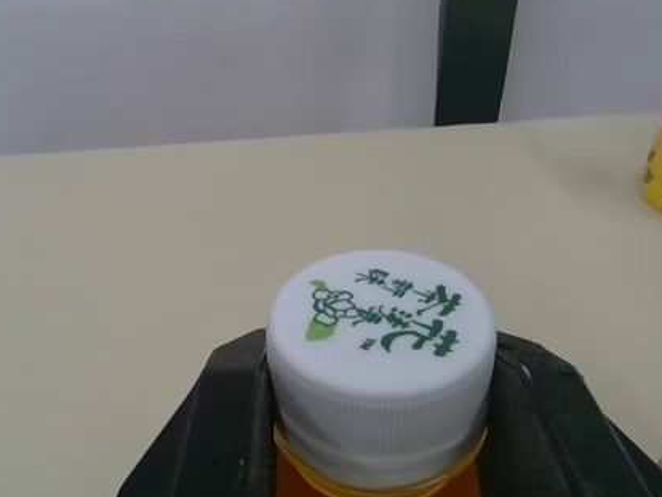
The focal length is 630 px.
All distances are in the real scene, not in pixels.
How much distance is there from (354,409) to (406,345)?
0.011m

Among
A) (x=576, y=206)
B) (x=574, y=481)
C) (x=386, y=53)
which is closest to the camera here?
(x=574, y=481)

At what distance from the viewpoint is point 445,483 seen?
0.265 ft

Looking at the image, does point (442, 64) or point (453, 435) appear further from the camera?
point (442, 64)

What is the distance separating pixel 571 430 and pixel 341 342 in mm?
29

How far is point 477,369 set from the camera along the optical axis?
7.6cm

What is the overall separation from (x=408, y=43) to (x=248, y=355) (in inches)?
22.88

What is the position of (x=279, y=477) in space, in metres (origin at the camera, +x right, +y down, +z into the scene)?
(-0.007, 0.031, 0.084)

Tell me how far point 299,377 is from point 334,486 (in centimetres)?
1.6

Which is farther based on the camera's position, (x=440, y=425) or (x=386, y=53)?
(x=386, y=53)

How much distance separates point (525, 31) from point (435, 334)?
0.608 meters

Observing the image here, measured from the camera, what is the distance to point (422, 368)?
0.075 m

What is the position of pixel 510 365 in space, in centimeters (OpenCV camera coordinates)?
(2.3, 1.5, 8.0)

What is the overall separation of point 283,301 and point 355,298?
0.033 ft

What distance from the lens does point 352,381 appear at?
0.073 meters

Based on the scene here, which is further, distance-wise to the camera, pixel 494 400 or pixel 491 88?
pixel 491 88

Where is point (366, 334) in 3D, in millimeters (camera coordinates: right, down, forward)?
(5, 11, 81)

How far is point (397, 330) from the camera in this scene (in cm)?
8.1

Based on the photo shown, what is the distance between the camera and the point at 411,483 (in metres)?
0.077

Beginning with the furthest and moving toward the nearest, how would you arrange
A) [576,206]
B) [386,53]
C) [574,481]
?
1. [386,53]
2. [576,206]
3. [574,481]

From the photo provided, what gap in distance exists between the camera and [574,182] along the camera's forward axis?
0.429m

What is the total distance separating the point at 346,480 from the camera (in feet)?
0.254

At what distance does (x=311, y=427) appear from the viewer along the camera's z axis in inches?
3.01
